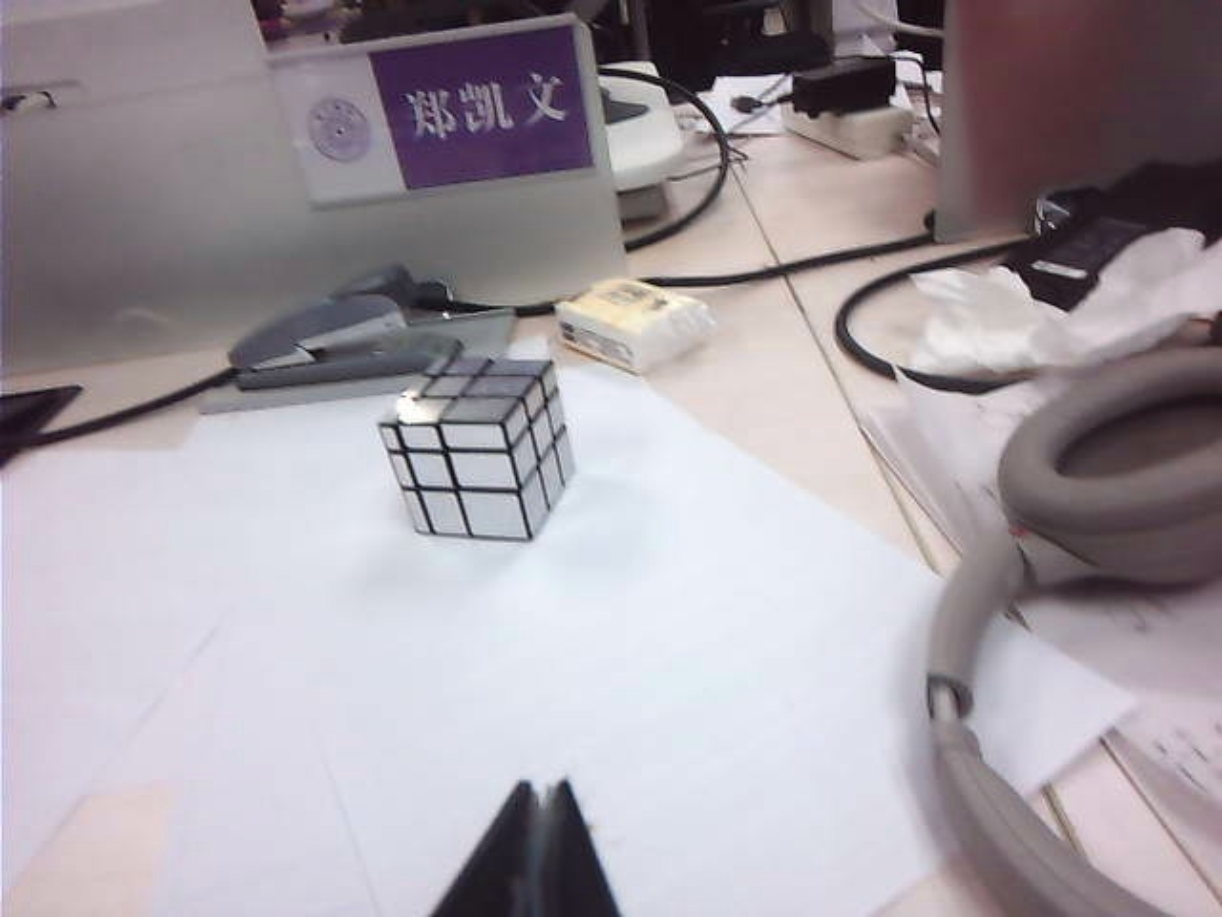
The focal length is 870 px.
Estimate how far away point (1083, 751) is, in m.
0.247
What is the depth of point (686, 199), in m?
0.743
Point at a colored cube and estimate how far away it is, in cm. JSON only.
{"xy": [478, 444], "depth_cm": 34.7}
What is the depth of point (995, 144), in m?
0.556
